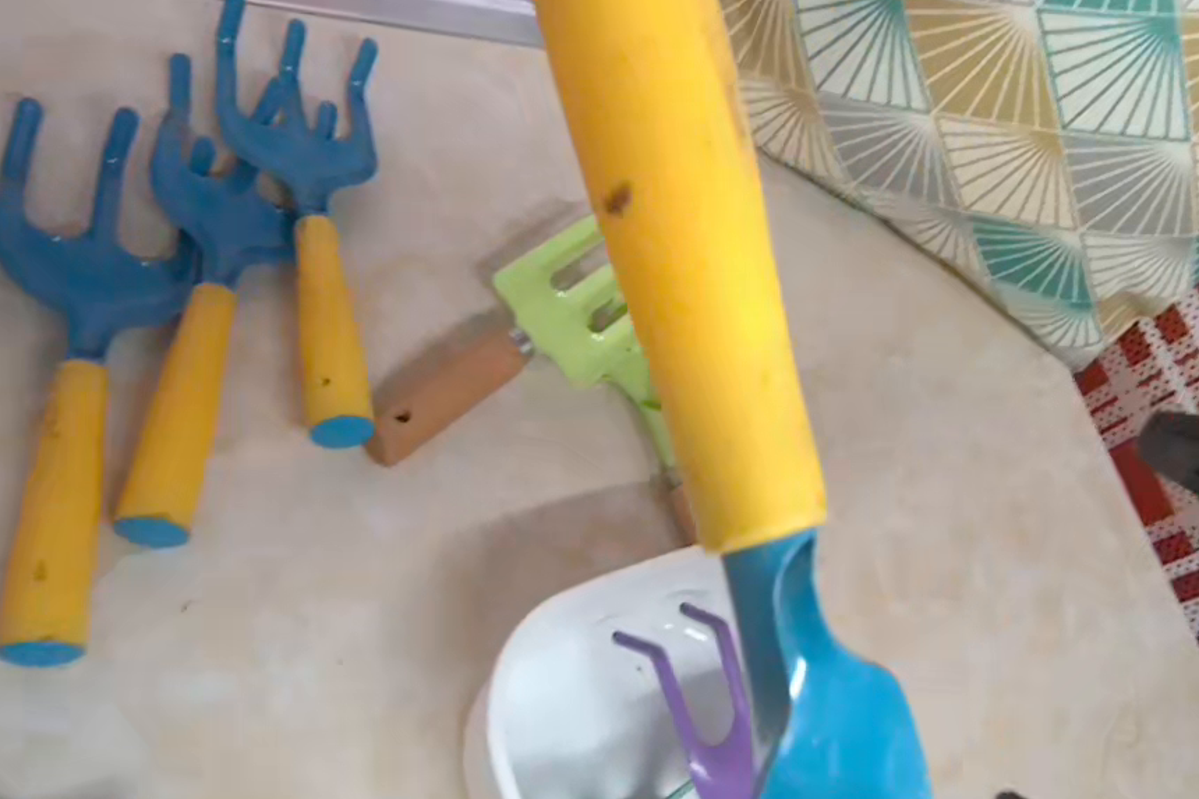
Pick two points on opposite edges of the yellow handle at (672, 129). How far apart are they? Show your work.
Real span ~ 2.1 cm
Edges: (577, 154), (742, 112)
Span in pixels = sqrt((742 - 577)**2 + (154 - 112)**2) = 170 px
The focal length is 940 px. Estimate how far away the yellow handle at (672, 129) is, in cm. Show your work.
Depth = focal length * real span / span in pixels = 940 * 2.1 / 170 = 11.6 cm
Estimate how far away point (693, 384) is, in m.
0.118
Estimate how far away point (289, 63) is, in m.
0.463
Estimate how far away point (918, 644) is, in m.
0.544
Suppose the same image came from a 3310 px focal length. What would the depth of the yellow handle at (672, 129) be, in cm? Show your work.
Depth = focal length * real span / span in pixels = 3310 * 2.1 / 170 = 40.9 cm
